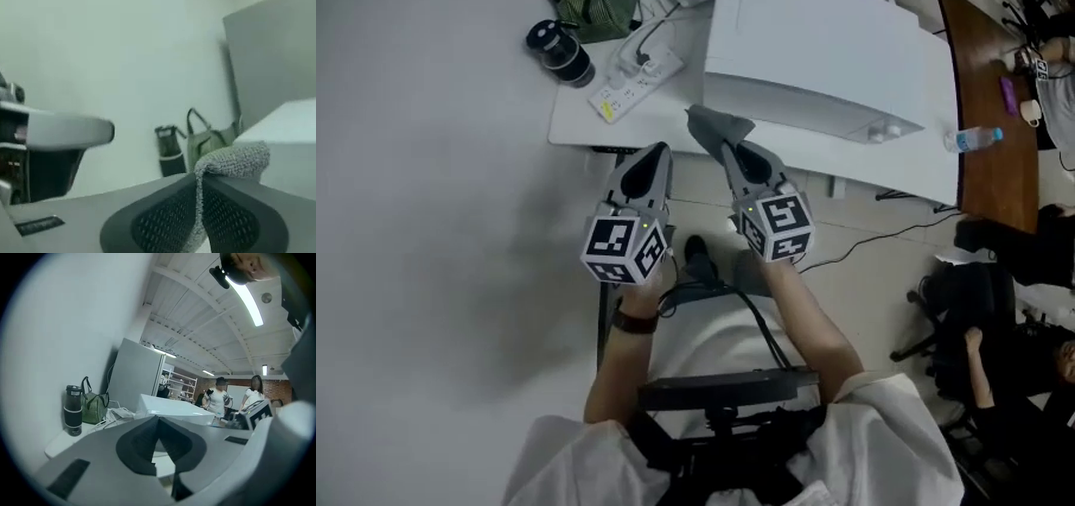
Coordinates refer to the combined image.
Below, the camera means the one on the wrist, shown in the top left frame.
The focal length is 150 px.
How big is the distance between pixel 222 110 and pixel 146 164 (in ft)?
1.846

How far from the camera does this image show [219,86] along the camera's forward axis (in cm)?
88.5

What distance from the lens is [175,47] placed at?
0.710 meters

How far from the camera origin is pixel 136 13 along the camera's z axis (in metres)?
0.590

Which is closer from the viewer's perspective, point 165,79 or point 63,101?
point 63,101

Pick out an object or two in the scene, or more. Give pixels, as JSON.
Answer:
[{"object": "cloth", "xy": [232, 162]}]

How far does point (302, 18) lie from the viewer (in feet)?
1.270

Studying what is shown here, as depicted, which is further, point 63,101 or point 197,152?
point 197,152

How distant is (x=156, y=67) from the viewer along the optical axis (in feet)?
2.155

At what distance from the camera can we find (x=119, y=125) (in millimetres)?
582

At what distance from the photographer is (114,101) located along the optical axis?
0.570 meters

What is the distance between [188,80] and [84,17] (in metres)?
0.545

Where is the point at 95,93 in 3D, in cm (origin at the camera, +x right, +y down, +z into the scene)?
(-21.8, -10.6, 53.4)

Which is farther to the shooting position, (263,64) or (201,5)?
(201,5)

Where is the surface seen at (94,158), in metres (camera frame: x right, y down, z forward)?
(-0.213, 0.109, 0.537)

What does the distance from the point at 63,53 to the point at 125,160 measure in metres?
0.423

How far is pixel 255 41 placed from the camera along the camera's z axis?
60.0 cm

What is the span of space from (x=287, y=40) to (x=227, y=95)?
50.5 centimetres
